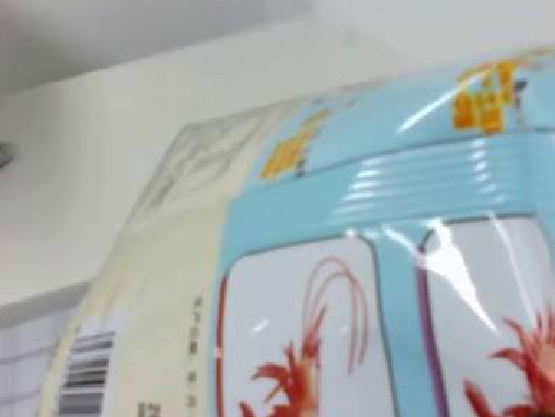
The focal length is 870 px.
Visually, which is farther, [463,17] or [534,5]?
[463,17]

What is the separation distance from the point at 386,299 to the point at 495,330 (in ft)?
0.058

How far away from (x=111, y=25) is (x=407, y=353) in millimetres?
1189

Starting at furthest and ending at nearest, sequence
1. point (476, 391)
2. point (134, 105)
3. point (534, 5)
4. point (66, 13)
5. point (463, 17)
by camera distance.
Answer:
point (66, 13) > point (134, 105) > point (463, 17) > point (534, 5) > point (476, 391)

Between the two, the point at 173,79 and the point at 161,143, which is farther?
the point at 173,79

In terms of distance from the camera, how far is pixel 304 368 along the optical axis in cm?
14.0

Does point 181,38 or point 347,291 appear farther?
point 181,38

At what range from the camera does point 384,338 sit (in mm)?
134

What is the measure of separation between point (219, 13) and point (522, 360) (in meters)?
1.246

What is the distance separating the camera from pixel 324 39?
113.5 cm

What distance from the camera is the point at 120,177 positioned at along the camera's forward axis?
2.891ft

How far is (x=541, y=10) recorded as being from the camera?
707 millimetres

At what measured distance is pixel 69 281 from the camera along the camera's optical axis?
72.2 cm

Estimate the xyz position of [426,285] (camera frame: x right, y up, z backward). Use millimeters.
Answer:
(23, -12, -134)

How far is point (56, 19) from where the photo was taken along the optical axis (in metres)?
1.219

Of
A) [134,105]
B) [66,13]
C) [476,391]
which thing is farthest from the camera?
[66,13]

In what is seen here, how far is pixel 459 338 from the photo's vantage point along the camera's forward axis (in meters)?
0.128

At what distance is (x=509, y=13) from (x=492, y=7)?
0.029m

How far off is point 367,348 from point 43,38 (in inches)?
46.00

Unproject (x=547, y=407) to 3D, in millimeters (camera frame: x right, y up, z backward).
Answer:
(37, -27, -120)

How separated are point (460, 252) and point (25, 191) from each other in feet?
2.641

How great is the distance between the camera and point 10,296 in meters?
0.716

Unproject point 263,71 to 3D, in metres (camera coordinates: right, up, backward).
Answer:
(-0.017, 0.168, -1.077)
